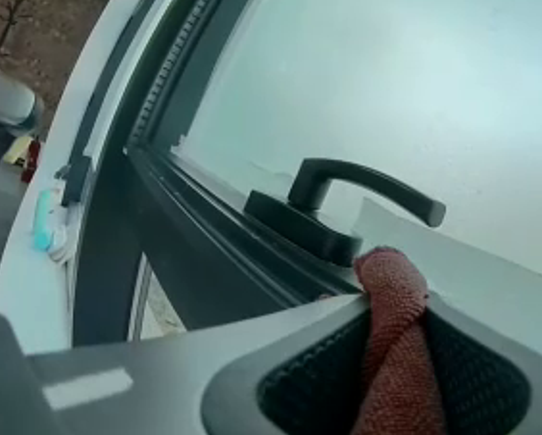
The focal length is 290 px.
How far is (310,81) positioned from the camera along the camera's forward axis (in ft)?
0.963

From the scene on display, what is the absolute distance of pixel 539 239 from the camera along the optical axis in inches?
4.49

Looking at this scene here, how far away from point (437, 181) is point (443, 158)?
1.7cm

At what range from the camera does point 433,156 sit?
172 mm

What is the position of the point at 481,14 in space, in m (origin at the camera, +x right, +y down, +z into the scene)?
(0.149, -0.157, 0.146)

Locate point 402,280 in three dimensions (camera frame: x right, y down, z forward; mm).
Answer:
(44, 23, 95)

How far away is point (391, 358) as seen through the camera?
92mm

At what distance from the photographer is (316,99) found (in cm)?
27.9

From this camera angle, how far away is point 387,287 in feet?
0.317

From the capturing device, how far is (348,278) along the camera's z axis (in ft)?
0.550

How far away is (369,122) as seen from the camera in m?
0.221

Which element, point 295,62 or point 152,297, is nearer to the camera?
point 295,62

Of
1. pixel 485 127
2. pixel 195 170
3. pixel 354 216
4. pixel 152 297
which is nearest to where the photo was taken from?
pixel 485 127

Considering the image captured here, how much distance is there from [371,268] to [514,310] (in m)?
0.101

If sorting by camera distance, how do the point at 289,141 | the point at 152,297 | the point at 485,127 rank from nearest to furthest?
the point at 485,127 → the point at 289,141 → the point at 152,297

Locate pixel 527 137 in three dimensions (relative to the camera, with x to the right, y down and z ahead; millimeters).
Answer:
(147, -44, 121)

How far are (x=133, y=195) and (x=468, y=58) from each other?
47.6 centimetres

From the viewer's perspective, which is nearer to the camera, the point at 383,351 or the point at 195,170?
the point at 383,351

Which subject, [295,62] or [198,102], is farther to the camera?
[198,102]

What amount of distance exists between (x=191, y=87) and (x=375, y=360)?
52.8 cm

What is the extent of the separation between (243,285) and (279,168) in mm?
157

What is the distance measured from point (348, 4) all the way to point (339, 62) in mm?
86

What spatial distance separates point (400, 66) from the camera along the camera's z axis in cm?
20.3
